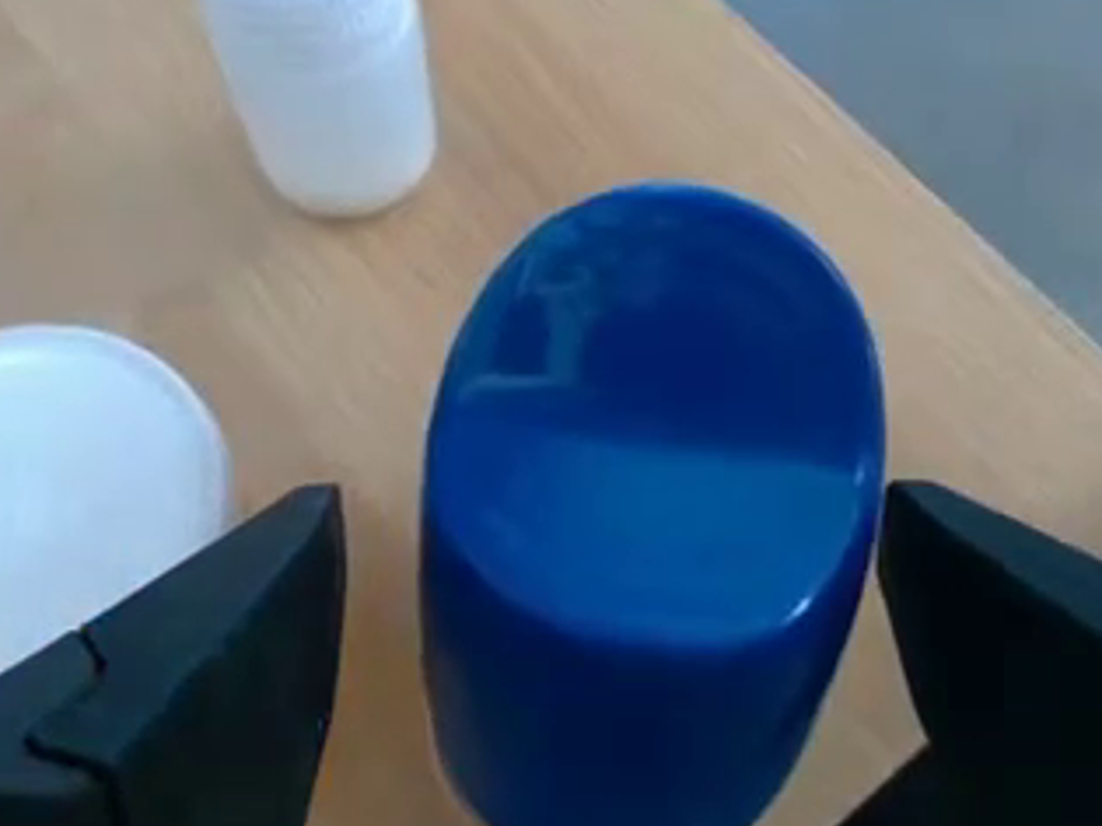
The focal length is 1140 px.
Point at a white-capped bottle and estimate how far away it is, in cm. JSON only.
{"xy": [309, 26], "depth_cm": 16.2}
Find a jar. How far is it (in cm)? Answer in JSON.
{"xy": [648, 516], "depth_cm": 9.3}
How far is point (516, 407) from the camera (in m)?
0.099
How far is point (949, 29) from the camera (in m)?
1.489
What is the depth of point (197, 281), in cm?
20.5
